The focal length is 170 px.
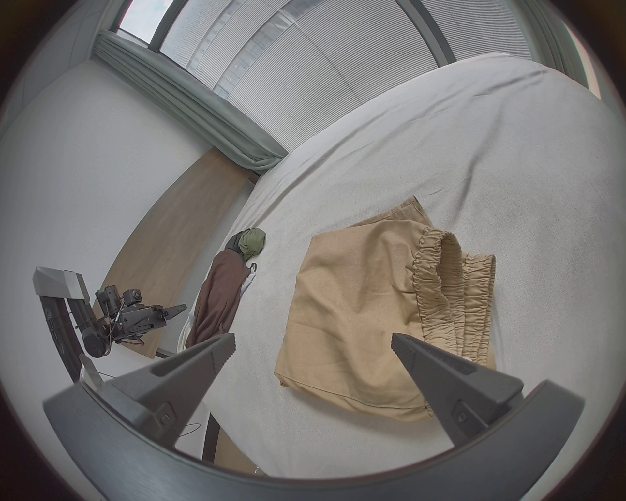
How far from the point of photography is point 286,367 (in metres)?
0.18

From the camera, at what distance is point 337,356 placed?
148 millimetres

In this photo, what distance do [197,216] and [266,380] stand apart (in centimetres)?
103.7

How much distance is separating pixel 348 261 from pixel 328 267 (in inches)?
1.36

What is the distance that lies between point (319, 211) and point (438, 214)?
0.27 m

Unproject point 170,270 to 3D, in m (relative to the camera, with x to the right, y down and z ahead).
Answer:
(-0.764, 0.103, 0.743)

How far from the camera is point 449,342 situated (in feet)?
0.38

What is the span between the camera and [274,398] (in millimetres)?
210

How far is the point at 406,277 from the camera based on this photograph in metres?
0.16

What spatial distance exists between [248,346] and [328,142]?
81.3cm

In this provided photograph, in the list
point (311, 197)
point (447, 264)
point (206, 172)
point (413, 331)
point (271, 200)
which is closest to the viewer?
point (447, 264)

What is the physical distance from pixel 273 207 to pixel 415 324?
623 mm

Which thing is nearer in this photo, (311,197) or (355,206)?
(355,206)

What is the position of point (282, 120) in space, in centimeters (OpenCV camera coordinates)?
(-22.1, -96.9, 105.7)

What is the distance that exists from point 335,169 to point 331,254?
0.35m

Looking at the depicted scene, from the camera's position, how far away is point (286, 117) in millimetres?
1040

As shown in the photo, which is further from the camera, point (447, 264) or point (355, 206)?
point (355, 206)

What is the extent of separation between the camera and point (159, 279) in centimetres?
68.8

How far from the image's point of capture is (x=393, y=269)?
18.3 cm

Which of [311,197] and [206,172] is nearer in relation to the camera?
[311,197]

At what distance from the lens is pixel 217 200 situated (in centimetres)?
105.0

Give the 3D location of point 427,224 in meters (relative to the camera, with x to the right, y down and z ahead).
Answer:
(0.154, -0.036, 0.198)

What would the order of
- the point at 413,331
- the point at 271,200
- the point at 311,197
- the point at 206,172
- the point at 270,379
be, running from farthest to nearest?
the point at 206,172 → the point at 271,200 → the point at 311,197 → the point at 270,379 → the point at 413,331
